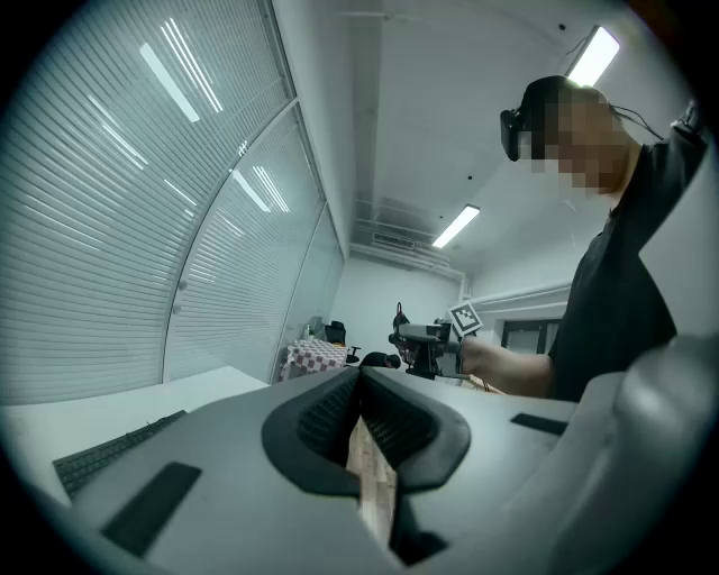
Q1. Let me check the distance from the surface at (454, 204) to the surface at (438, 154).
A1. About 1.14 m

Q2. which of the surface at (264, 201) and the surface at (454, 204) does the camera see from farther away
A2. The surface at (454, 204)

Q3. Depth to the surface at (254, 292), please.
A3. About 1.05 m

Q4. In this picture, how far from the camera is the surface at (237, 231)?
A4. About 0.77 m

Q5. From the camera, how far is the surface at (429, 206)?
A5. About 2.99 m

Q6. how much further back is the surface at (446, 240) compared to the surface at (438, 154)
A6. About 1.05 m

